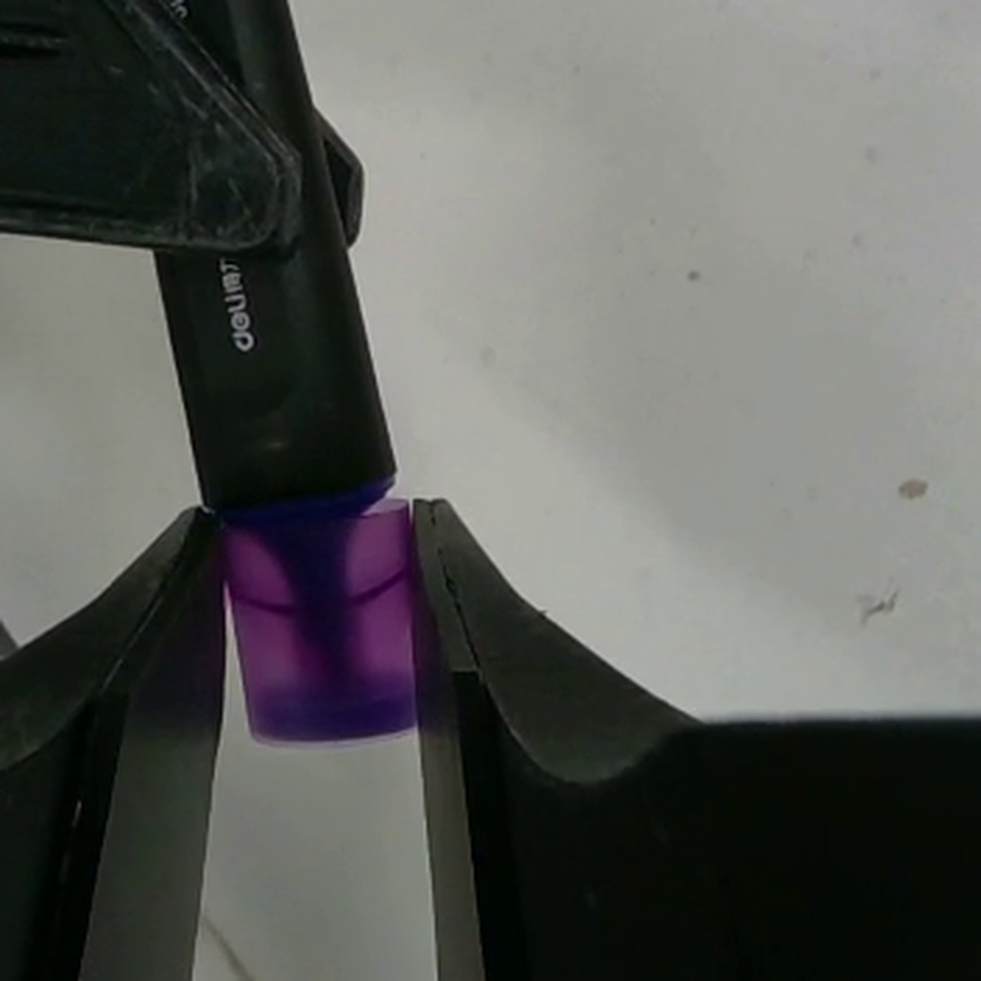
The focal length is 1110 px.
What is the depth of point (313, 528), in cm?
14.0
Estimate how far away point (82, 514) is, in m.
0.344
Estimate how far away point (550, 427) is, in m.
0.281
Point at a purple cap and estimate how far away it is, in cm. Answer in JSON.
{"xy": [321, 586], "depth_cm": 14.0}
